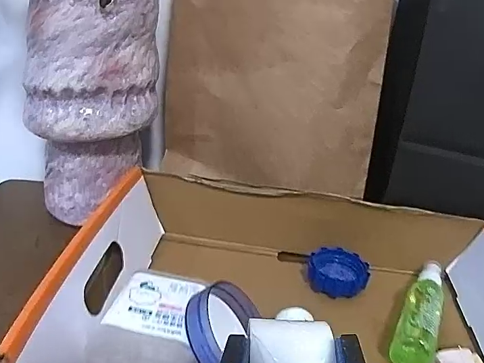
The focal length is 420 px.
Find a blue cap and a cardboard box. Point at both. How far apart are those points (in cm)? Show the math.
Blue cap: at (336, 271), depth ≈ 34.1 cm
Cardboard box: at (198, 228), depth ≈ 36.7 cm
Offset in the image plane ≈ 12.6 cm
Depth offset = 36.7 − 34.1 = 2.6 cm
Total distance = √(offset in the image plane² + depth offset²) = √(12.6² + 2.6²) = 12.9 cm
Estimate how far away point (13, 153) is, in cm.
43.1
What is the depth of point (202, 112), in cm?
37.2
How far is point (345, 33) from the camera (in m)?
0.33
